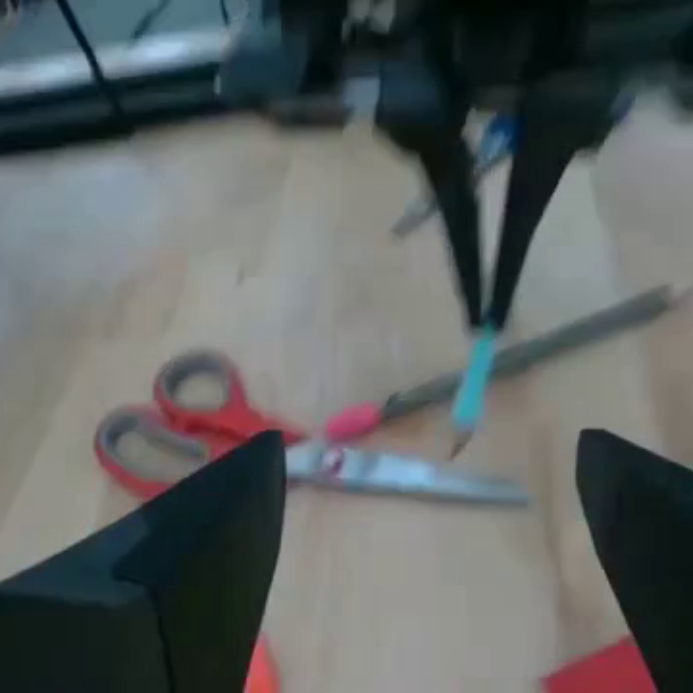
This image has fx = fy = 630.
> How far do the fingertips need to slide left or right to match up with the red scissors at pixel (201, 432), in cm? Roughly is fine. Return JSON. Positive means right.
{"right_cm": -9}
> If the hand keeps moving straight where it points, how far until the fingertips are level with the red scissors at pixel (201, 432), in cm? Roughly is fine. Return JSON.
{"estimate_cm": 16}
